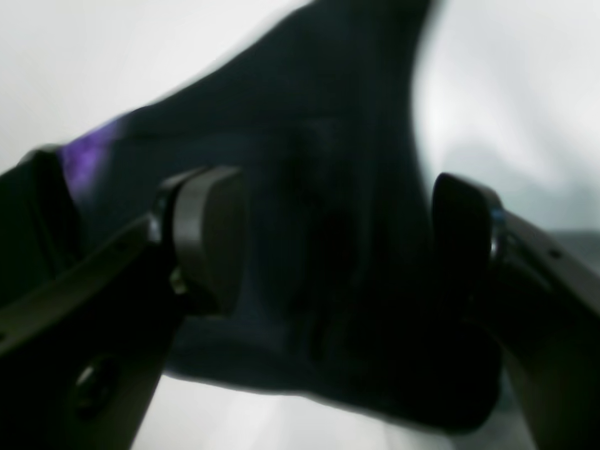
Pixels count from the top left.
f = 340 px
The distance between the lens and the spot at pixel (275, 307) is one hundred ninety-four millimetres.
In the real scene, the spot at pixel (472, 142) and the spot at pixel (519, 185) are separated by twenty-seven millimetres, point to point.
Out of the spot at pixel (472, 142) and the spot at pixel (113, 80), closest to the camera is the spot at pixel (472, 142).
From the lens, the spot at pixel (473, 116) is about one hundred forty-one millimetres away.
